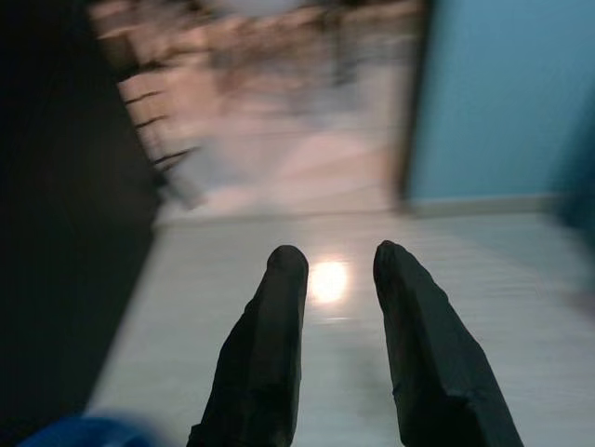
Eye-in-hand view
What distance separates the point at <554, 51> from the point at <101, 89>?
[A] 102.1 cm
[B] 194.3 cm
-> [A]
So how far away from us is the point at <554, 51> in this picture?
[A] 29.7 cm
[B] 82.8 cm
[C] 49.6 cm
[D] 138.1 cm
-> [B]
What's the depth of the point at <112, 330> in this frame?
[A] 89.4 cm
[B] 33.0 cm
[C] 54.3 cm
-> [A]
